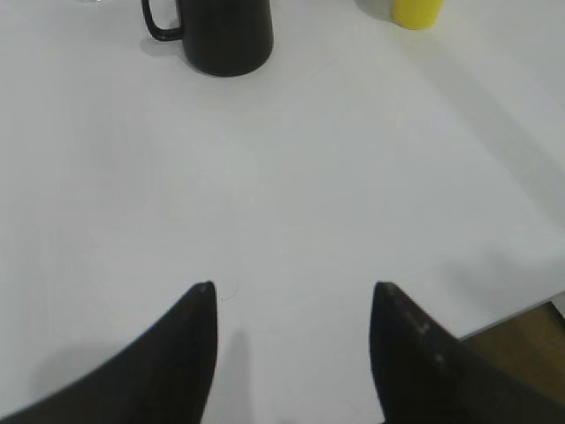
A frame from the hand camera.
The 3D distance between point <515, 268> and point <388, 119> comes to 15.9 cm.
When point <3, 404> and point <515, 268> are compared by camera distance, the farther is point <515, 268>.
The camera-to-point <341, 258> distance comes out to 30.8 cm.
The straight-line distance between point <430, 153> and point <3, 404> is 34.3 cm.
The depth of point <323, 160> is 35.7 cm.
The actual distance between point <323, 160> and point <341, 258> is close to 9.0 cm.
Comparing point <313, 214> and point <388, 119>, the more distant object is point <388, 119>.
